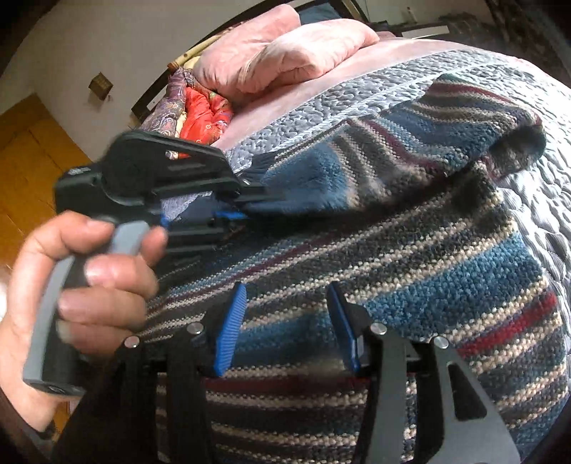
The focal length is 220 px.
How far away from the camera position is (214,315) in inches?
3.62

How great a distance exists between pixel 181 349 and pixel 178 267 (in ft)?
0.691

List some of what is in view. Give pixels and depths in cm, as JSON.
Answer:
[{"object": "pale grey quilted bedspread", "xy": [321, 104], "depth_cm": 36.0}, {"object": "pink folded blanket", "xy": [286, 50], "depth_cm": 47.8}, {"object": "red patterned cloth", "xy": [203, 114], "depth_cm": 67.9}]

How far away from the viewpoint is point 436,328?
8.2cm

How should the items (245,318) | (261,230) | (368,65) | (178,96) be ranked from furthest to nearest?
(178,96) > (368,65) > (261,230) > (245,318)

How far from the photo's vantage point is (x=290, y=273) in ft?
0.516

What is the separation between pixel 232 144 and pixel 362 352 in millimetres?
540

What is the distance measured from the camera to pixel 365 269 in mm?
126

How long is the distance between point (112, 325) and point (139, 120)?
203.7cm

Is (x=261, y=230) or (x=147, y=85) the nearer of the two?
(x=261, y=230)

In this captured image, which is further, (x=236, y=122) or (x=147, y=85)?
(x=147, y=85)

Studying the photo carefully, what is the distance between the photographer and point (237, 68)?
2.105 feet

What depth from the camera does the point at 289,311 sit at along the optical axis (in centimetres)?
13.8

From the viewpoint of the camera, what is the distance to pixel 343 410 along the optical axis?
0.267ft

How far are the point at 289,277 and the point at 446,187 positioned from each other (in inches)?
5.00

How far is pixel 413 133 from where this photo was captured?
0.517 feet

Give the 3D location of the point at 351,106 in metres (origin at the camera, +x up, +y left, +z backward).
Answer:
(0.197, -0.100, -0.293)

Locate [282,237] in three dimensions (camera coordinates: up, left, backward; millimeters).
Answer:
(-3, 4, -185)
